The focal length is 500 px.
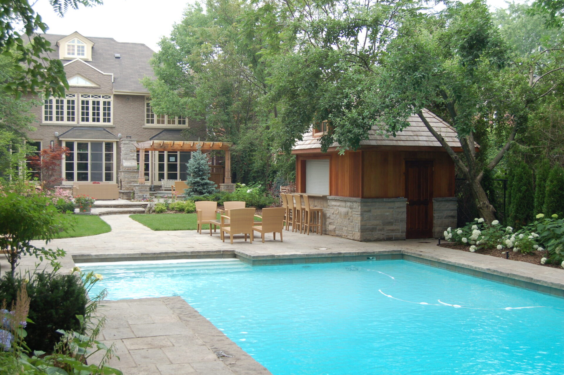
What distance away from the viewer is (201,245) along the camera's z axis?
1153cm

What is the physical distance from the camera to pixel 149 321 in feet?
18.8

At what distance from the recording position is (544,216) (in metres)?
11.1

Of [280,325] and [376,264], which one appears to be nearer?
[280,325]

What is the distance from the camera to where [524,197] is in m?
12.0

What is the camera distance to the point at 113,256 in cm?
1000

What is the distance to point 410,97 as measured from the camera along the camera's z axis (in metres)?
10.2

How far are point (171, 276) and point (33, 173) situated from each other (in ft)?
68.3

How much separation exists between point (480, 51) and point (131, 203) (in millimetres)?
16119

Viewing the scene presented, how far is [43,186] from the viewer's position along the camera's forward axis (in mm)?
18531

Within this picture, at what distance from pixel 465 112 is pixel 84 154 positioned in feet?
76.6

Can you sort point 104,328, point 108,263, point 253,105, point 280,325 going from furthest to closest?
point 253,105, point 108,263, point 280,325, point 104,328

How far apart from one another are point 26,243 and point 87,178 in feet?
81.3

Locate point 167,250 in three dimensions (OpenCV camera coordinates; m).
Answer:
(-2.39, 1.33, 10.55)

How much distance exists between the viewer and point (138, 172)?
89.1 ft

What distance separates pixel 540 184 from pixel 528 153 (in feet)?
5.92

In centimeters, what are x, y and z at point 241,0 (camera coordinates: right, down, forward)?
(-213, -989, 2662)

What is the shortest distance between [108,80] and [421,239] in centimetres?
2271

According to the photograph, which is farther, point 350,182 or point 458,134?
point 350,182

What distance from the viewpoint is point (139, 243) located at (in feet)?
38.2

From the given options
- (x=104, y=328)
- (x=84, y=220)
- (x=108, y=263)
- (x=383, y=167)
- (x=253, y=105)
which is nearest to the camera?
(x=104, y=328)

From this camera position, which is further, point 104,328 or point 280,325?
point 280,325

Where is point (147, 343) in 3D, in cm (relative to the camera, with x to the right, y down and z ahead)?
(-130, 151, 488)
